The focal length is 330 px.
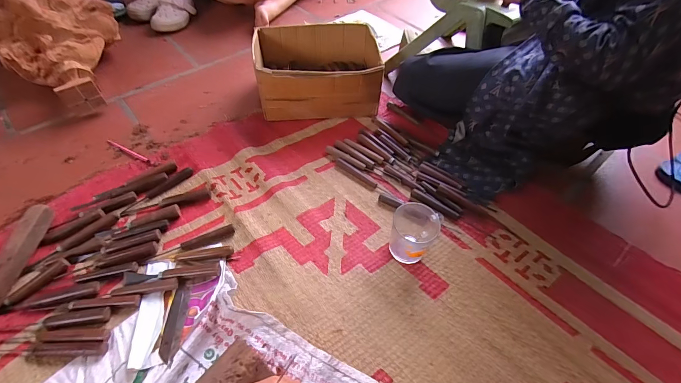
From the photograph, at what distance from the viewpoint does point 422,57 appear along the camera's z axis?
2.574 feet

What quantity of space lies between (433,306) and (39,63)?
121.8 centimetres

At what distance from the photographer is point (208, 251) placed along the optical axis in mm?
655

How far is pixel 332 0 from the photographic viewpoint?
4.451ft

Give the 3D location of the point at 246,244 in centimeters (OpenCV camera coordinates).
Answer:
(-19.4, 10.9, 67.2)

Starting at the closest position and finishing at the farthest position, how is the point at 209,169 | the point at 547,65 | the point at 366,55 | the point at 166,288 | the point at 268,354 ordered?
1. the point at 268,354
2. the point at 166,288
3. the point at 547,65
4. the point at 209,169
5. the point at 366,55

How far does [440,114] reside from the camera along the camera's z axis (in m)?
0.851

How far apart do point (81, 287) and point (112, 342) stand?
128 mm

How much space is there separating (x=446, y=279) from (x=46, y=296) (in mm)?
744

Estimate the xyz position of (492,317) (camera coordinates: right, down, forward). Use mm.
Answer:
(280, 231, 599)

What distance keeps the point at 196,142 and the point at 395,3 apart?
1.025m

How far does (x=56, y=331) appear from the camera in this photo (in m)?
0.555

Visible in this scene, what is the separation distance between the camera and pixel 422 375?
539 millimetres

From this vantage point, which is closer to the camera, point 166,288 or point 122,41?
point 166,288

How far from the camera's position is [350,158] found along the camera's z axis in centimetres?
81.7

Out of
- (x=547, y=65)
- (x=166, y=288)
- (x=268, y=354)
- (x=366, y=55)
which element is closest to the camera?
(x=268, y=354)

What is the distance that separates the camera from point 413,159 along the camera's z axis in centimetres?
81.1

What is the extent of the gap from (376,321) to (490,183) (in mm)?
416

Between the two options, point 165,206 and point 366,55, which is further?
point 366,55

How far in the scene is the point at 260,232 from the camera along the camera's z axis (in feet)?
2.255

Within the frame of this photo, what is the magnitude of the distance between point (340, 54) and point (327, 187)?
1.533 feet

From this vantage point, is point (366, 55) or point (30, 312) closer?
point (30, 312)

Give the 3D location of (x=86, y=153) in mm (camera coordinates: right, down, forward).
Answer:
(-633, -94, 813)
